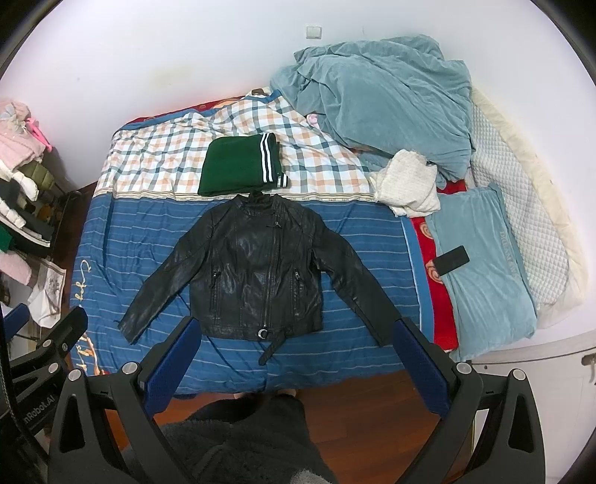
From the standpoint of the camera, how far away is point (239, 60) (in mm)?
857

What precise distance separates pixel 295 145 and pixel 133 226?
0.73 meters

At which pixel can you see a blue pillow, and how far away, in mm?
[484, 268], 638 mm

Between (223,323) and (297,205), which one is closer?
(223,323)

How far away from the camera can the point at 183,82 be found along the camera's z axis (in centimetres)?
89.1

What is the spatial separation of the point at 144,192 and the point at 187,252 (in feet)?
1.30

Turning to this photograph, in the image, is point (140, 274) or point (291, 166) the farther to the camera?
point (291, 166)

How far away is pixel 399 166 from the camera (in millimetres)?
748

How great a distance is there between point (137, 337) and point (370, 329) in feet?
2.43

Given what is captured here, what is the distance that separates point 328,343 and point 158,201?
31.70 inches

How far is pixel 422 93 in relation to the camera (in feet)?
2.14

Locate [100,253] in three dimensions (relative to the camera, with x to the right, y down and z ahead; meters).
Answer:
(-0.787, -0.005, 0.673)

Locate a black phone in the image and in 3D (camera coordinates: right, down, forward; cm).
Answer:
(452,261), at (56.0, 2.4, 69.3)

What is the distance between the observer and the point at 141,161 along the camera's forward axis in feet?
2.83

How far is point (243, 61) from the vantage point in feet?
2.85

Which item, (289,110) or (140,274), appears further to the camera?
(289,110)

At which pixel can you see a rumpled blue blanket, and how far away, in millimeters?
(380, 101), 680 millimeters

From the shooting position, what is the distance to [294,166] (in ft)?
2.77

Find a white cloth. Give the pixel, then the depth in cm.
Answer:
[410, 182], 74.5 cm

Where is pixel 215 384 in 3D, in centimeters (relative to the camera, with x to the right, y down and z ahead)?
(-24.1, 38.3, 57.2)

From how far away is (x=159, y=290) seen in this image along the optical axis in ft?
2.13
